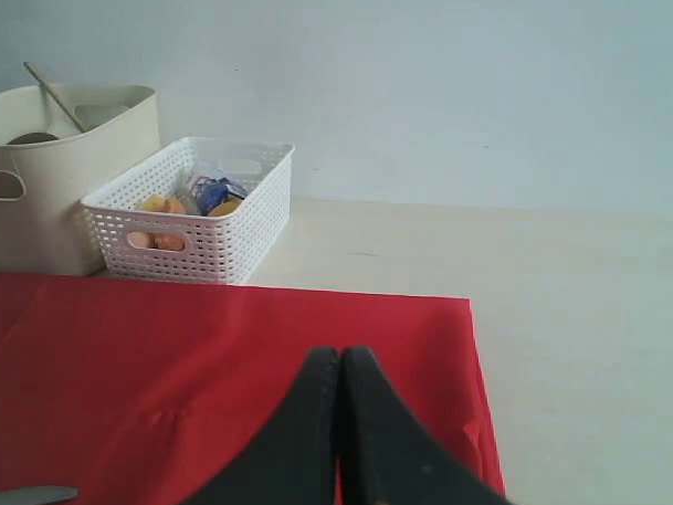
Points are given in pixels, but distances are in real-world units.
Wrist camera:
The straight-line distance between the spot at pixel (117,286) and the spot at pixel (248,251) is 121 mm.
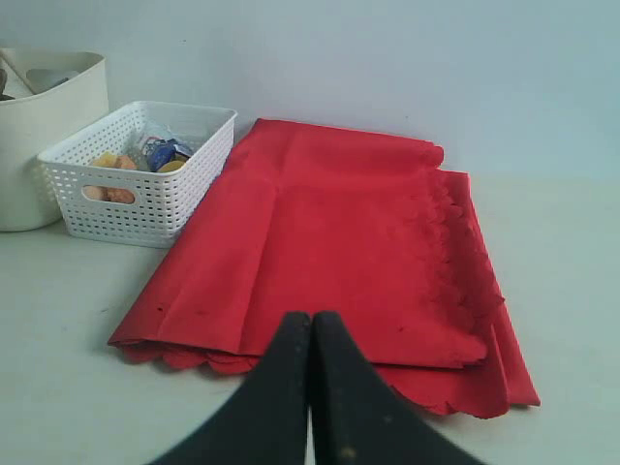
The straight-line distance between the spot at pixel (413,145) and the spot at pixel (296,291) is 316 mm.
